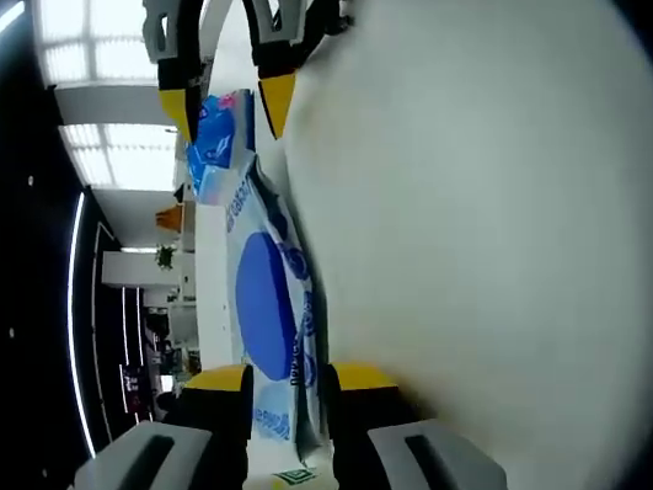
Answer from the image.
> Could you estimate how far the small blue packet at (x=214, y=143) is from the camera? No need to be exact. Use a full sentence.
As far as I can tell, the small blue packet at (x=214, y=143) is 10 inches from the camera.
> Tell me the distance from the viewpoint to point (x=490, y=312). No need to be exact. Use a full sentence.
Seen from the camera, point (x=490, y=312) lies at a depth of 3 inches.
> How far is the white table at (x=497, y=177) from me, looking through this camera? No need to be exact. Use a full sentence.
The white table at (x=497, y=177) appears at a camera distance of 3 inches.
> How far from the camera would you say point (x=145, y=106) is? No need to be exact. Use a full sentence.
In this image, the depth of point (x=145, y=106) is roughly 91 inches.
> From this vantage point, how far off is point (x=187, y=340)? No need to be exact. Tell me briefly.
Point (x=187, y=340) appears at a camera distance of 95 inches.
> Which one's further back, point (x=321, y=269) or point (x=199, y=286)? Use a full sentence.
When point (x=321, y=269) and point (x=199, y=286) are compared by camera distance, the farther is point (x=199, y=286).
